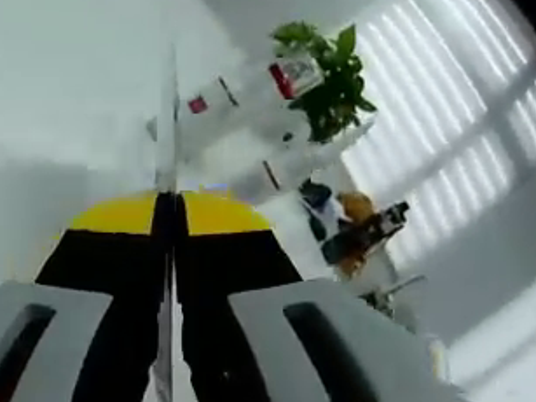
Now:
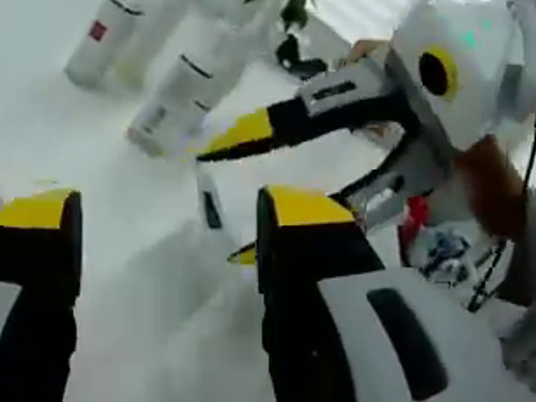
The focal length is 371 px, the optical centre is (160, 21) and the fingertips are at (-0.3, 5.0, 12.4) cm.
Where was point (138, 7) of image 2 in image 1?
[238, 98]
